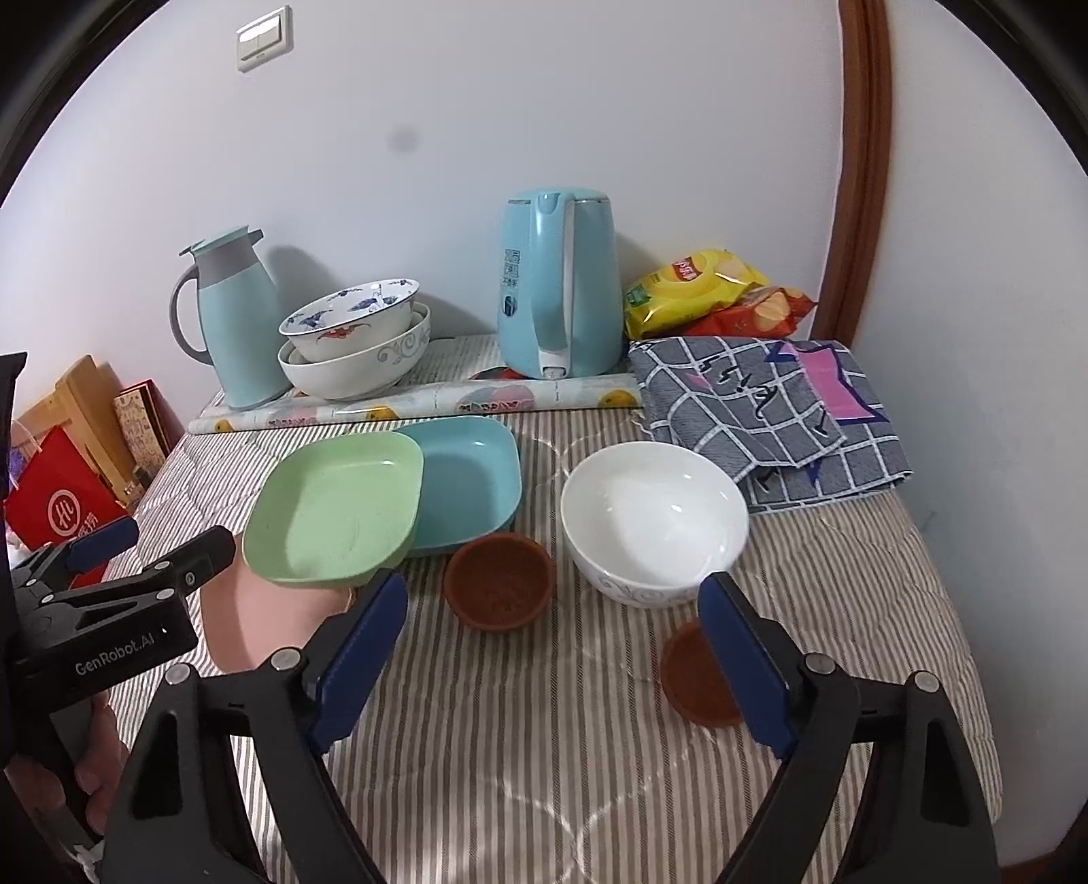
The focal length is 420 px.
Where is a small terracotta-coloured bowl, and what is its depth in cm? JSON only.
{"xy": [500, 578], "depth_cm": 27.9}
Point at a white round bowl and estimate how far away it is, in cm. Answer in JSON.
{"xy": [360, 317], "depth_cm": 37.6}
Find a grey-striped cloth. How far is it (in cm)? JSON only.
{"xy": [534, 756], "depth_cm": 20.1}
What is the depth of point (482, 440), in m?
0.379
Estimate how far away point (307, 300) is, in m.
0.513
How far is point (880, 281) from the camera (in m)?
0.423
